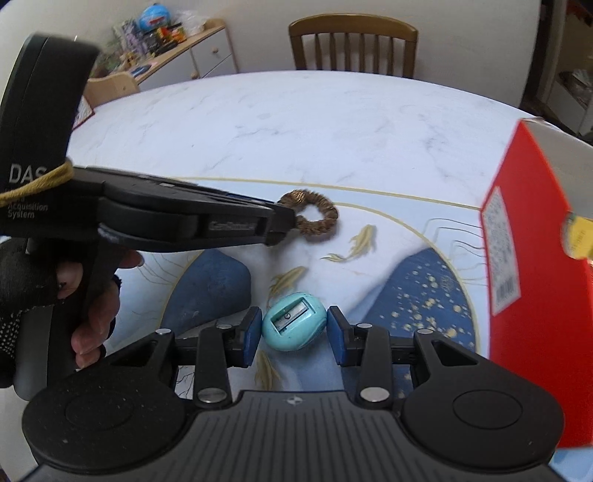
the surface at <255, 258> minus the teal pencil sharpener located at <295, 321> depth - 0.095 metres
sensor-to-surface at <513, 282> distance - 0.143 metres
sensor-to-surface at <212, 111> distance - 0.390 metres
distance between the surface at <513, 282> and the teal pencil sharpener located at <295, 321> - 0.148 metres
